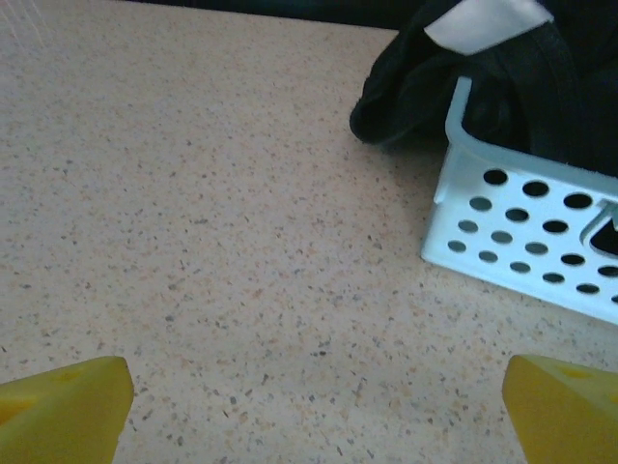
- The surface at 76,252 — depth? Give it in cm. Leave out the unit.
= 20.3
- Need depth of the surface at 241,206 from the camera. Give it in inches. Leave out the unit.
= 8.9
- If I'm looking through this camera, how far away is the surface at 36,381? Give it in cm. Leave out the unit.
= 7.8
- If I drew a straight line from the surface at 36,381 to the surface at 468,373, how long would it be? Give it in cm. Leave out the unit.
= 15.7
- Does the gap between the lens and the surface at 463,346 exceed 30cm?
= nope
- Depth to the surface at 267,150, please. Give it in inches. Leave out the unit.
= 10.2
